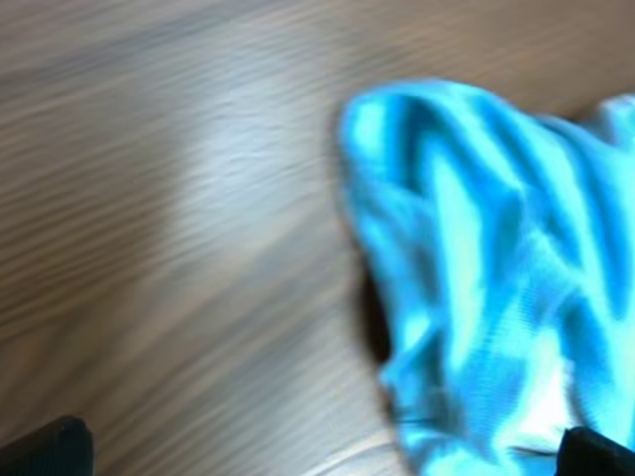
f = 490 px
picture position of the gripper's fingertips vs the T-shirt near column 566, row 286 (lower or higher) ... lower
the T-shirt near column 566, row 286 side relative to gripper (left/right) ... right
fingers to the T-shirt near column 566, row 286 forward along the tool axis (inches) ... 4
